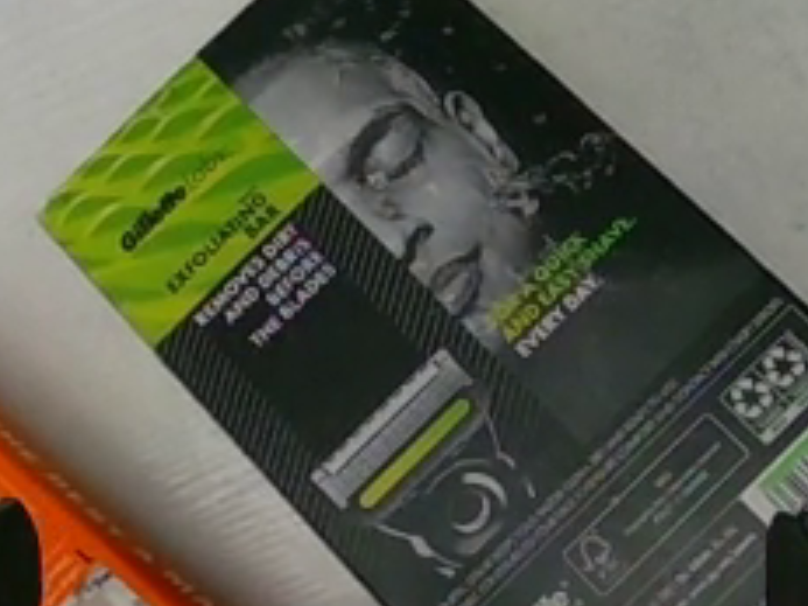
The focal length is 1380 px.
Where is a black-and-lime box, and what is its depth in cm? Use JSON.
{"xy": [494, 355], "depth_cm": 26.3}
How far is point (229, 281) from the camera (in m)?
0.278
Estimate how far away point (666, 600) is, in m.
0.246
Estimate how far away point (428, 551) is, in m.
0.258
